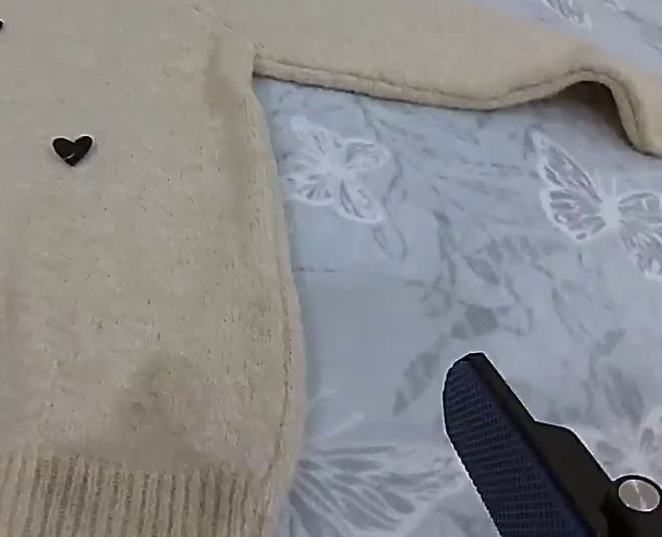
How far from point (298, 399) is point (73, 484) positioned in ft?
0.288

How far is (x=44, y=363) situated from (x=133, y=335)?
0.036 meters

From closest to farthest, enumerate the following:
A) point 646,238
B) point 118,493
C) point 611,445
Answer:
point 118,493
point 611,445
point 646,238

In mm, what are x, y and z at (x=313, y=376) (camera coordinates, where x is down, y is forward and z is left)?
(44, 252, 6)

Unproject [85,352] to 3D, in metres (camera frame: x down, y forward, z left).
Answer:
(0.034, 0.222, 0.092)

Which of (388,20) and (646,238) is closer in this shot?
(646,238)

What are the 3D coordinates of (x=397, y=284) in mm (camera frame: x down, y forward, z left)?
(8, 290, -31)

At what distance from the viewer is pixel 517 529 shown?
0.294 feet

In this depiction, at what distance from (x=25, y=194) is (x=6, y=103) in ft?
0.228

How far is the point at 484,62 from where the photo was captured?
1.379 feet

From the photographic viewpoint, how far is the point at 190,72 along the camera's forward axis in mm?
340

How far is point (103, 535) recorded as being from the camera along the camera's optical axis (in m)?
0.185

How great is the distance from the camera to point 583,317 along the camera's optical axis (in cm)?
30.7

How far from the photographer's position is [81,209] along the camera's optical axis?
0.259 metres

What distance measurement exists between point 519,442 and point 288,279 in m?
0.183

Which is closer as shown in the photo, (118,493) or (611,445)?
(118,493)

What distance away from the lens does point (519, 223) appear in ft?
1.096

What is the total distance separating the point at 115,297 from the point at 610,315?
0.822 feet

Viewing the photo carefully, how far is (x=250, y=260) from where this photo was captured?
10.66 inches

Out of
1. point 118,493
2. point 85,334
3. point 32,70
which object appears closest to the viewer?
point 118,493

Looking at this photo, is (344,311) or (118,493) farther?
(344,311)

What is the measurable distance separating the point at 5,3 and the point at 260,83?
0.601ft

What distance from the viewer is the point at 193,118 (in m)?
0.318
